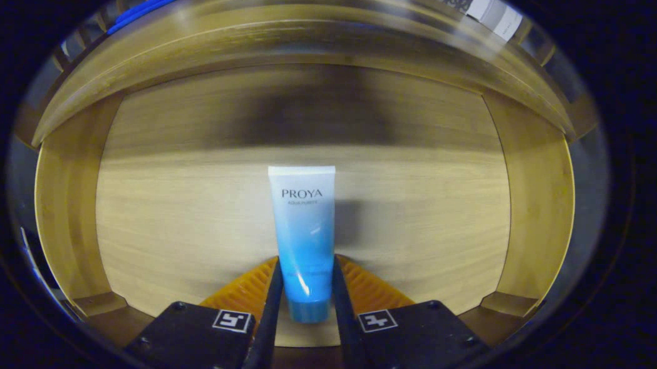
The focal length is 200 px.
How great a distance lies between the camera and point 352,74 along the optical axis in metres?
0.157

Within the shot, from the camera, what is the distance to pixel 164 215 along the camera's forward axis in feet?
0.407

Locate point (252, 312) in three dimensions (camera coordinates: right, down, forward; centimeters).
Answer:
(-3.2, 6.7, 6.8)

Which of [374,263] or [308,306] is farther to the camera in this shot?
[374,263]

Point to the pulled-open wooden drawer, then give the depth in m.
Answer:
(186,204), 0.128 m

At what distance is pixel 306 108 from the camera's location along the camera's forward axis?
14.8cm

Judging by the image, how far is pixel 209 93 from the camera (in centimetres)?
14.0

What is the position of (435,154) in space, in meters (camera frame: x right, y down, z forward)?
(0.096, -0.030, 0.160)

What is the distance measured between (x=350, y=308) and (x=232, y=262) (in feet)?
0.320

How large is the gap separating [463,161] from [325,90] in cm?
14.9

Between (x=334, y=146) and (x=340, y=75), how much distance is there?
0.080 meters

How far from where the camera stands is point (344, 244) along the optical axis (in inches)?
5.55

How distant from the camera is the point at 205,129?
0.450 feet

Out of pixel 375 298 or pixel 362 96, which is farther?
pixel 362 96

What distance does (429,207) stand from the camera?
6.01 inches

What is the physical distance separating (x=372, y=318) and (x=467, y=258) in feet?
0.509

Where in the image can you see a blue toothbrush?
(167, 0)

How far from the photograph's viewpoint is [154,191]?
0.125 meters
